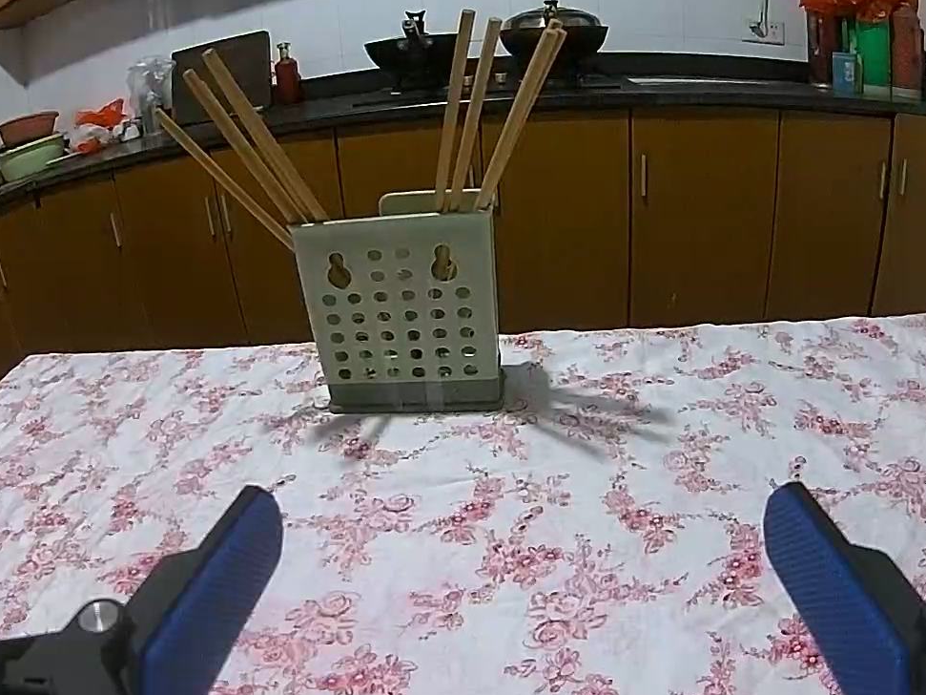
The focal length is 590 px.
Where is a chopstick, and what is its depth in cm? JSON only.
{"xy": [462, 57], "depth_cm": 27.9}
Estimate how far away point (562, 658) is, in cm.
23.3
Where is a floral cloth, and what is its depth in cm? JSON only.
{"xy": [525, 665], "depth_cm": 22.9}
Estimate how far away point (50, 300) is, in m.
1.525
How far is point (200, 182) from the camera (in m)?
1.453
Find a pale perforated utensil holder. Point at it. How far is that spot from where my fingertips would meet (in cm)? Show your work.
Where the fingertips would meet: pixel (529, 491), depth ≈ 12.9 cm
Pale perforated utensil holder: pixel (398, 290), depth ≈ 37.8 cm
Ahead = object depth - fingertip depth = 37.8 - 12.9 = 24.9 cm
Right of the fingertips ≈ -8.3 cm
Down from the fingertips ≈ -6.2 cm
Distance = sqrt(ahead^2 + right^2 + down^2) = sqrt(24.9^2 + (-8.3)^2 + (-6.2)^2) = 27.0 cm
